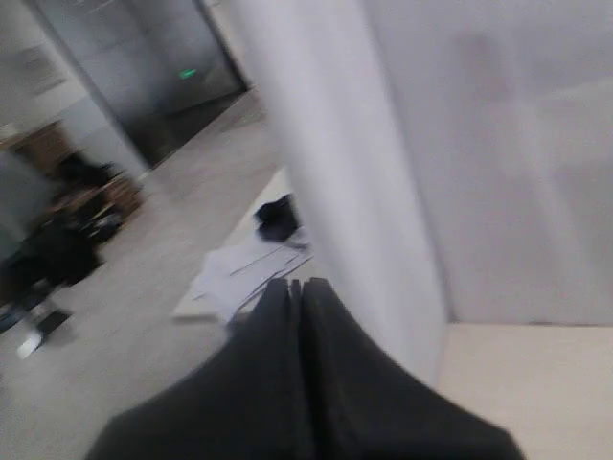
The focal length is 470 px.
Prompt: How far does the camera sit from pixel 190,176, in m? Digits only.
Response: 4.00

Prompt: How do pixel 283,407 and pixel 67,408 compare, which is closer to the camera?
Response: pixel 283,407

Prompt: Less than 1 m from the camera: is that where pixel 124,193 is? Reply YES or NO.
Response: NO

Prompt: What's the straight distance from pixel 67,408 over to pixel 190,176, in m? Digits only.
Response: 2.28

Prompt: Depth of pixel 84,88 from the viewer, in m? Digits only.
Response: 3.93

